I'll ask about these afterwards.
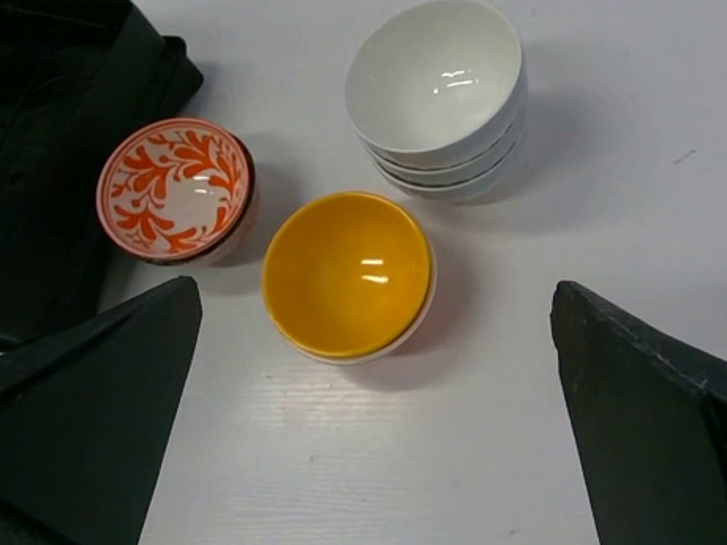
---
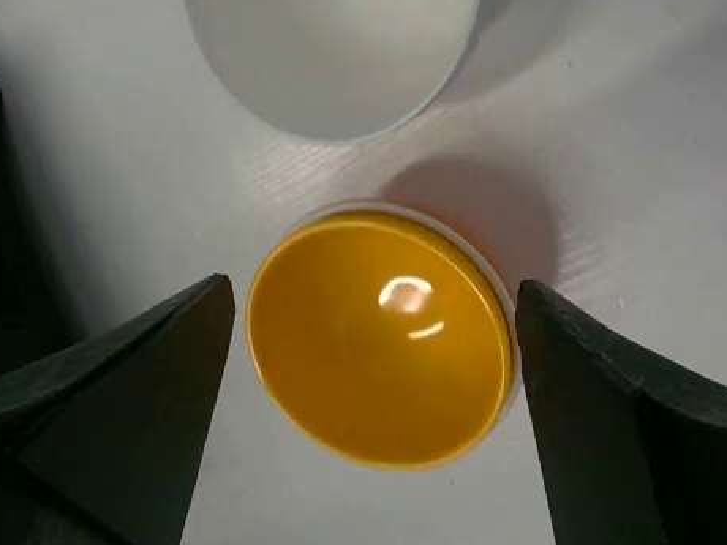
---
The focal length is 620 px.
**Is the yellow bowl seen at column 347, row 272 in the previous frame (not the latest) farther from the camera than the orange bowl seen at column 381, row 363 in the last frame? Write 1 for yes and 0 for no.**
1

